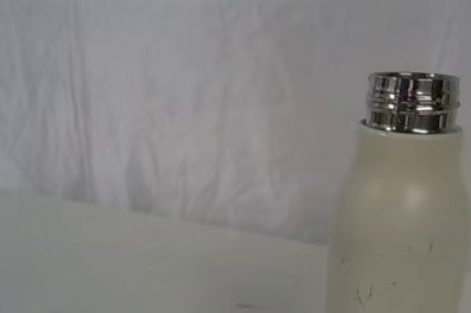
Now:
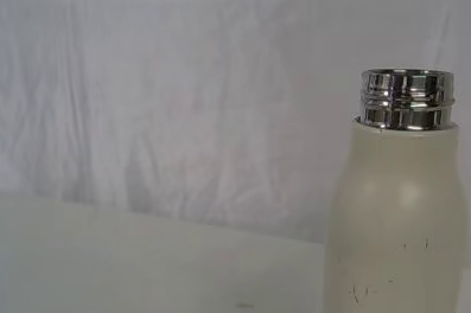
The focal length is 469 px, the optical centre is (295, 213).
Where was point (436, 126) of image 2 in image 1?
[441, 129]
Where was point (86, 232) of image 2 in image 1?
[86, 231]
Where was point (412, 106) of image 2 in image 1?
[418, 109]
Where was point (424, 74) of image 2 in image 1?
[430, 77]
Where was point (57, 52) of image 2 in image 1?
[59, 51]
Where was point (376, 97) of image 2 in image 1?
[382, 100]
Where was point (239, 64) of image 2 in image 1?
[241, 64]
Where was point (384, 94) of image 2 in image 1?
[391, 97]
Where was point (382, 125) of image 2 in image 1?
[388, 127]
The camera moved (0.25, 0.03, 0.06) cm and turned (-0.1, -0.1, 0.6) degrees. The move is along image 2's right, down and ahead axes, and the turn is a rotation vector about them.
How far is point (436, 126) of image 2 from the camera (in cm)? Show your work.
In image 1: (441, 129)
Lens distortion: small
With the camera's turn undone = (441, 129) rotated by (0.1, 0.1, -0.6) degrees = (441, 127)
Shift in x = 441 - 436 = 5 px, too small to triangulate
Depth by eye ≈ 18.1 cm
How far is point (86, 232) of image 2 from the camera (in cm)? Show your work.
In image 1: (86, 231)
Lens distortion: small
With the camera's turn undone = (86, 231) rotated by (0.1, 0.1, -0.6) degrees = (87, 232)
Shift in x = 87 - 86 = 1 px, too small to triangulate
Depth by eye ≈ 63.6 cm
